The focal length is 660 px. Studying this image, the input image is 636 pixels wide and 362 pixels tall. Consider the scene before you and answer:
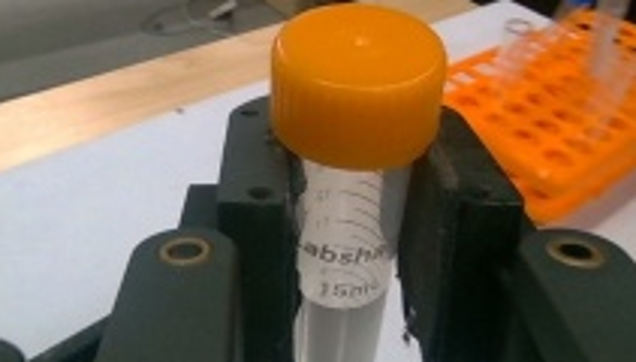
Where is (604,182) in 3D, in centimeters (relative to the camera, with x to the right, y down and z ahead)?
(18.0, 0.0, 42.6)

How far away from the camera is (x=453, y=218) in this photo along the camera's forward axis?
0.259 feet

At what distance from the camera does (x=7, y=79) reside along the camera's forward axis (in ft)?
5.395

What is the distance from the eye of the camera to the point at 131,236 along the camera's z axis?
14.36 inches

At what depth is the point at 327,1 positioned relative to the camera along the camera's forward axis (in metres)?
2.026

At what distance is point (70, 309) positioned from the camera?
1.058ft

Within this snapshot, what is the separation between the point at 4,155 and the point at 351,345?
1.290 feet

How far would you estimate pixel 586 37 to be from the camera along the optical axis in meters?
0.523

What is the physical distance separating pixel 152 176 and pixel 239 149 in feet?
1.089

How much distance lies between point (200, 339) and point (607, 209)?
0.428m

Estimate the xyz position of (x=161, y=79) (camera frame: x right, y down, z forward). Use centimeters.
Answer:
(-12.9, -8.3, 52.7)

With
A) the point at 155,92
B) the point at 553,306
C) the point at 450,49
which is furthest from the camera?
the point at 450,49

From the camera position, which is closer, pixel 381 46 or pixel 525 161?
pixel 381 46

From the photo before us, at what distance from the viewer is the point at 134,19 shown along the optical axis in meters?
1.974

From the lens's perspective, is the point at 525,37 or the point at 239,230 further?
the point at 525,37

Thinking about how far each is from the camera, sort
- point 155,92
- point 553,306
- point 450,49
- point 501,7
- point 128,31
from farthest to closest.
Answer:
point 128,31, point 501,7, point 450,49, point 155,92, point 553,306

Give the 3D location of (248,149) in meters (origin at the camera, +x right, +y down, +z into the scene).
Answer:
(-0.010, -0.004, 0.089)

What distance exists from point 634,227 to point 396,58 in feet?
1.301

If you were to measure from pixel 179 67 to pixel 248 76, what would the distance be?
6.0cm

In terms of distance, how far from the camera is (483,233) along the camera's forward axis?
7.9cm

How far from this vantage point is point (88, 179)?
396 mm

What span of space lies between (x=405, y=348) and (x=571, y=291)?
0.904ft

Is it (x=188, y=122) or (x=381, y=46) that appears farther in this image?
(x=188, y=122)
